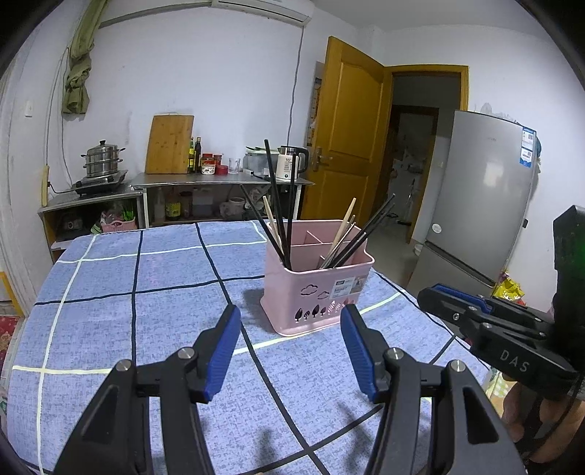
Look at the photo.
distance the pink plastic basket at (x=314, y=292) to the spot at pixel (x=284, y=296) (millimeters) = 41
distance the spot at pixel (x=352, y=296) to the spot at pixel (x=276, y=348) (millimeters) = 142
distance the spot at pixel (x=238, y=392) to the spot at pixel (x=231, y=339) (millimeters) = 165
distance the spot at pixel (x=240, y=75) to the spot at pixel (x=170, y=371) (millimeters) = 1907
